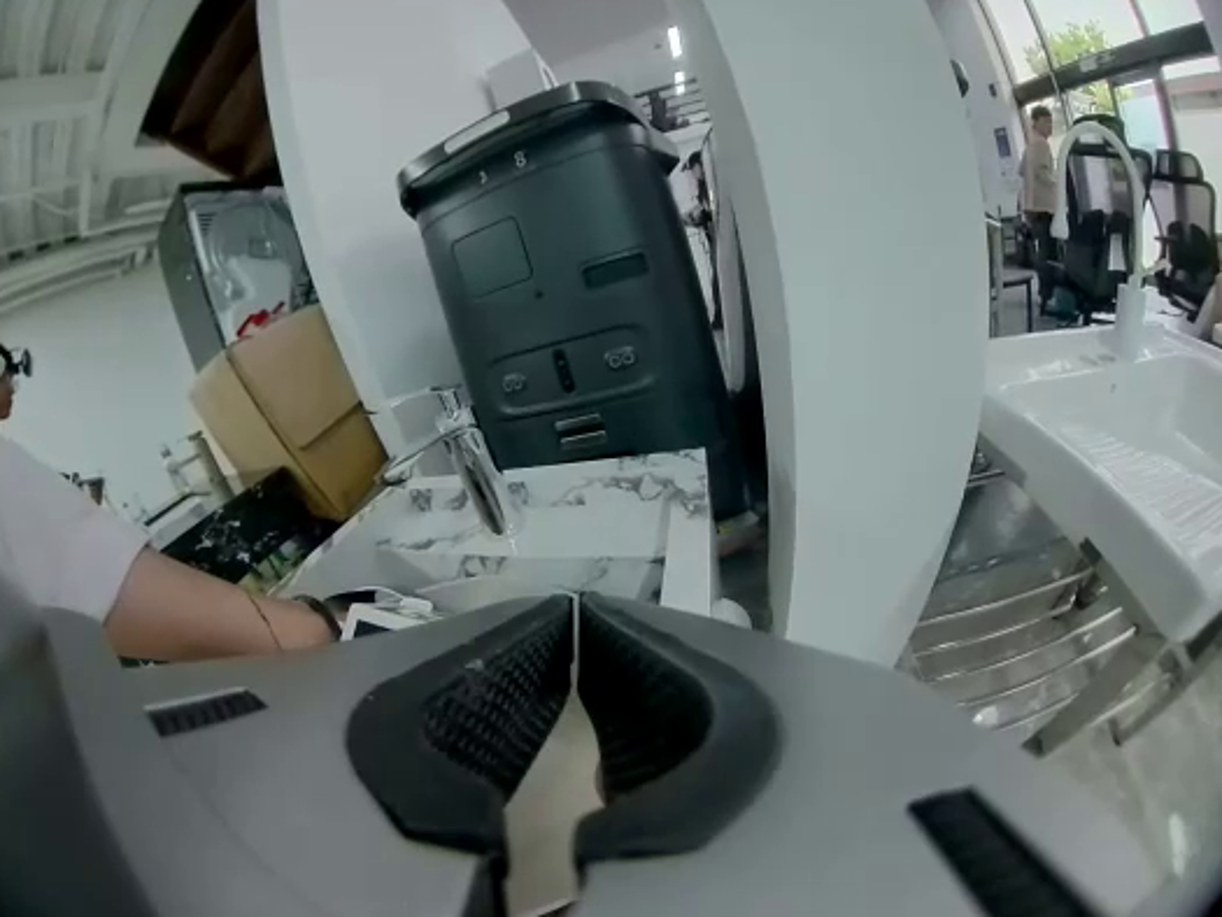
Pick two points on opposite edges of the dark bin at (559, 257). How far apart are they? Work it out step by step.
True span ≈ 52.3 cm
Edges: (461, 365), (696, 282)
Span in the image = √((696 - 461)² + (365 - 282)²) = 249 px
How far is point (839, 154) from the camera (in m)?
0.198
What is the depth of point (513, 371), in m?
0.733
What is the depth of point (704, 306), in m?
0.669
